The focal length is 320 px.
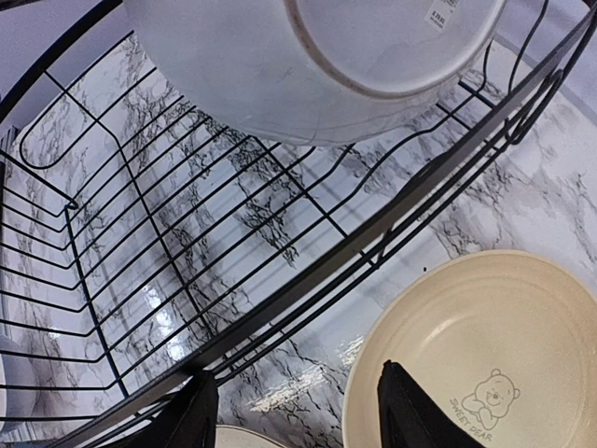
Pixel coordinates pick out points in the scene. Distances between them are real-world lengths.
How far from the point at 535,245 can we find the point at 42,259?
50.1 cm

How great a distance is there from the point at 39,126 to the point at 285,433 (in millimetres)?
638

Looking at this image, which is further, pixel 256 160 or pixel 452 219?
pixel 256 160

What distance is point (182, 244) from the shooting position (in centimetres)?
27.4

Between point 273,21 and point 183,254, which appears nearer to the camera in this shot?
point 273,21

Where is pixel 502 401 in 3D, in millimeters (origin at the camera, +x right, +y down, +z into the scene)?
(143, 122, 162)

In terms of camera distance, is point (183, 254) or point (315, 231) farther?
point (183, 254)

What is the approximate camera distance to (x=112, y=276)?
0.284m

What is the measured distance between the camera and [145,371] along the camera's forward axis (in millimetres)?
240

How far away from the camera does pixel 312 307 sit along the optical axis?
0.743 feet

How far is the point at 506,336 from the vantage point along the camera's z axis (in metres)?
0.176

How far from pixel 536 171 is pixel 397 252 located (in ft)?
0.476

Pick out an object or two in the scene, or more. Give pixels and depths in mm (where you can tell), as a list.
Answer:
- rack wires (280, 280)
- pale yellow plate (494, 336): 179 mm

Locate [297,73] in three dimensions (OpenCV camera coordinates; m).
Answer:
(0.002, -0.054, 0.109)

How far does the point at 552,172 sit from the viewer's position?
210 millimetres

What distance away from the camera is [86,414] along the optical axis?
237 mm

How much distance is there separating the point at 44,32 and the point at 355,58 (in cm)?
67.7

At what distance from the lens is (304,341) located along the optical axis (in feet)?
0.719
